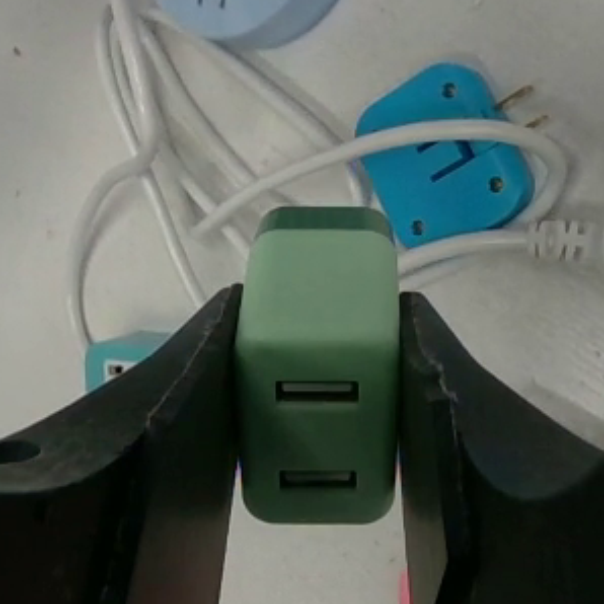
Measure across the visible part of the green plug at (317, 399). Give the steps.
True size ≈ 5.5 cm
Endpoints: (317, 207), (317, 523)
Size in the image = 523 − 207 = 316 px
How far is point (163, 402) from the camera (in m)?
0.092
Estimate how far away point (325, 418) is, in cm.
12.4
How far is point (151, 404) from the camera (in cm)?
9.1
